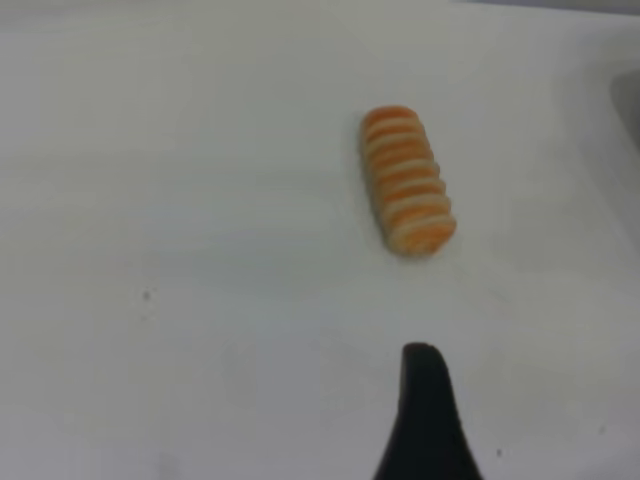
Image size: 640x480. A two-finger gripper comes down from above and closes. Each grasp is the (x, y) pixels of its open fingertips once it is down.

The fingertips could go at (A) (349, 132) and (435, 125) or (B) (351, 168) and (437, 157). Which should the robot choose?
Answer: B

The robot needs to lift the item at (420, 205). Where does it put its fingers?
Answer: [[356, 193], [449, 184]]

